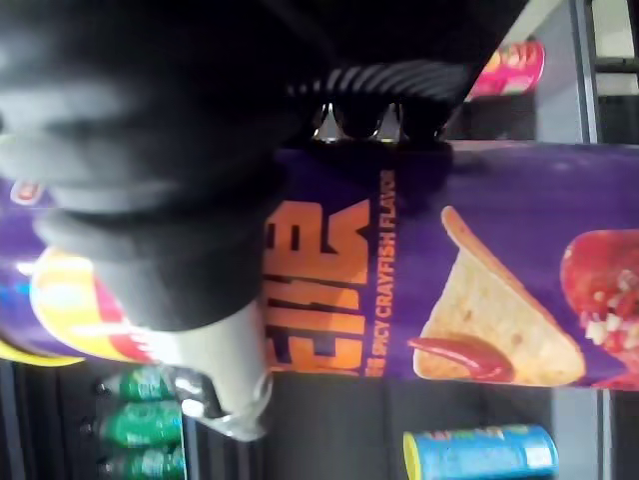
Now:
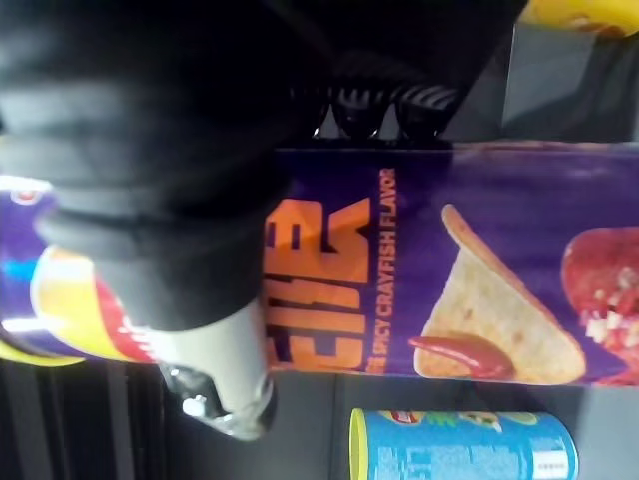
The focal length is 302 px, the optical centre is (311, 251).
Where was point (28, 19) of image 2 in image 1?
on the gripper
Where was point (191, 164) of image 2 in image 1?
on the gripper
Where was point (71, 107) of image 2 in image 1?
on the gripper
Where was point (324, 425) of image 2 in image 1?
[382, 464]
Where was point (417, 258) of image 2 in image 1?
moved
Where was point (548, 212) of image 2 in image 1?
moved
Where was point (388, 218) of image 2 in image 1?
moved
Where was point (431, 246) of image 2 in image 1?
moved
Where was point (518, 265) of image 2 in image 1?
moved
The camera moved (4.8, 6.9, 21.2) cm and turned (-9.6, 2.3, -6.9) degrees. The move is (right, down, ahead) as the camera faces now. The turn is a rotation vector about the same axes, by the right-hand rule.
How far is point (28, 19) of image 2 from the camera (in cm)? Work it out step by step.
Match in image 1: it moves with the camera, so can't triangulate
Estimated depth ≈ 3.3 cm
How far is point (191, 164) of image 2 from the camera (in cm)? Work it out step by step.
Match in image 1: it moves with the camera, so can't triangulate
Estimated depth ≈ 4.5 cm
